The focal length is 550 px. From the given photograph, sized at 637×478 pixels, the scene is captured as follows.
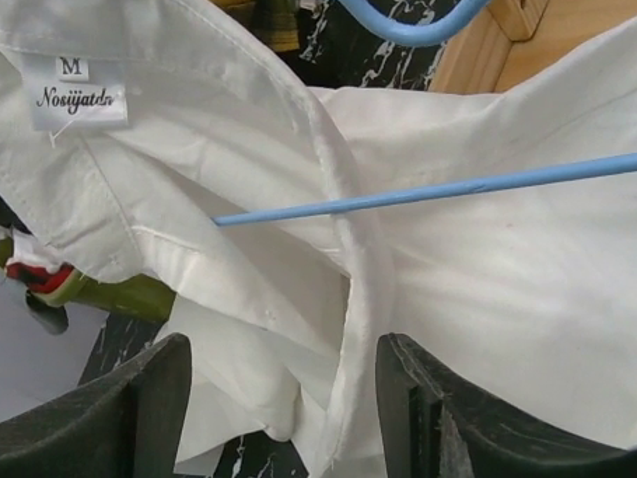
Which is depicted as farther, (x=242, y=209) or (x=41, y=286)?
(x=41, y=286)

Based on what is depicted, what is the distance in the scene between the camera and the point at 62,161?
0.194 metres

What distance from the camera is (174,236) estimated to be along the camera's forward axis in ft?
0.666

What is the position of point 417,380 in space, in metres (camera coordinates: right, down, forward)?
(0.019, 0.027, 0.103)

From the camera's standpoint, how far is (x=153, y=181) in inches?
7.93

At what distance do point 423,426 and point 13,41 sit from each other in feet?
0.569

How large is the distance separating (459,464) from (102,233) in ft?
0.539

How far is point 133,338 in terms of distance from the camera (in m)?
0.688

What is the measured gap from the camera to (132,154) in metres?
0.200

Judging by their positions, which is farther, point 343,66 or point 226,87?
point 343,66

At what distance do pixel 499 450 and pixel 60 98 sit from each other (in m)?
0.179

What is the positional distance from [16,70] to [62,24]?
2.8cm

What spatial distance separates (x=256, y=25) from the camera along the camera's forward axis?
0.485 metres

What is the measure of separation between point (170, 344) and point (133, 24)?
4.17 inches

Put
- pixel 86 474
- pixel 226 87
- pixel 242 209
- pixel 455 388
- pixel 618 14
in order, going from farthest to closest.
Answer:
pixel 618 14 → pixel 242 209 → pixel 226 87 → pixel 455 388 → pixel 86 474

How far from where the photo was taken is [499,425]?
80 mm

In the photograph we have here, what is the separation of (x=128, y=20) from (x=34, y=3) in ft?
0.094

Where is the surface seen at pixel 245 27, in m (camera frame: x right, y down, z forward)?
(-0.061, -0.176, 0.474)

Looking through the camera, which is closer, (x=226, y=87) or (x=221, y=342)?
(x=226, y=87)

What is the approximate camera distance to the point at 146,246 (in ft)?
0.672

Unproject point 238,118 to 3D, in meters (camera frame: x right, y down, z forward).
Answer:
(-0.028, -0.042, 0.196)

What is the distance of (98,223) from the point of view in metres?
0.200

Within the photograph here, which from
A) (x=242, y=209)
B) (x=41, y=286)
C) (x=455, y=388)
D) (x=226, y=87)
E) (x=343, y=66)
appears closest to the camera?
(x=455, y=388)
